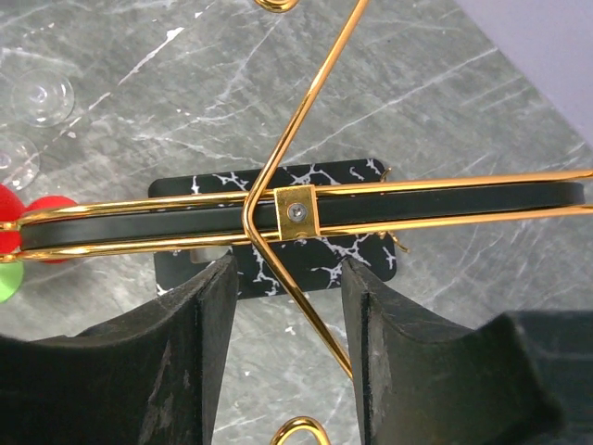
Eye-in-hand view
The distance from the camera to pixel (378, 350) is 7.9 cm.
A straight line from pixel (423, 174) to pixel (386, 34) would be 17.7 cm long.
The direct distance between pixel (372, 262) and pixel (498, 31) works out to 31.9 cm.
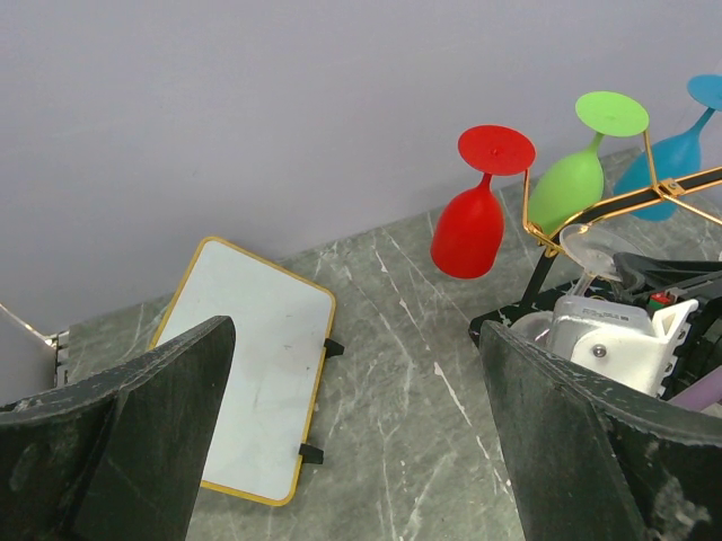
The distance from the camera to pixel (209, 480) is 46.5 cm.
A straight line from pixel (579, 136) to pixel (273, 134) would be 56.9 cm long.
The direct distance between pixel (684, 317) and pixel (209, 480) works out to 45.2 cm.
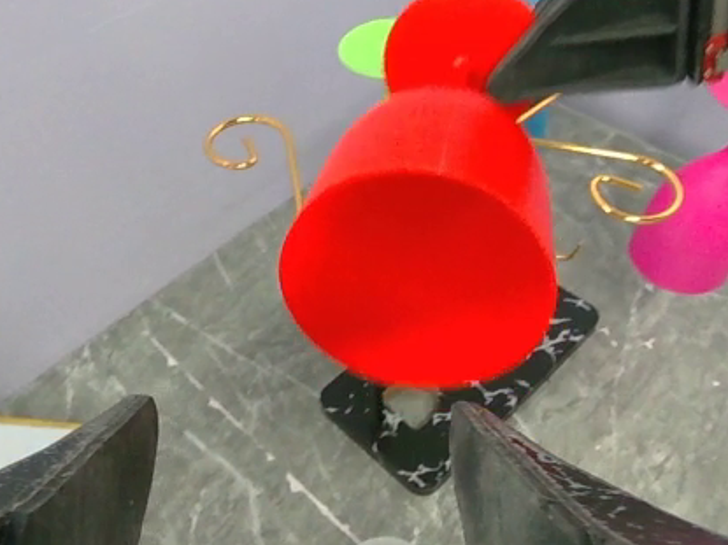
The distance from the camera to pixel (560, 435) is 62.4 cm.
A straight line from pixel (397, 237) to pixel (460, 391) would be 46.5 cm long.
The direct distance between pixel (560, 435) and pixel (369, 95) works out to 46.8 cm.
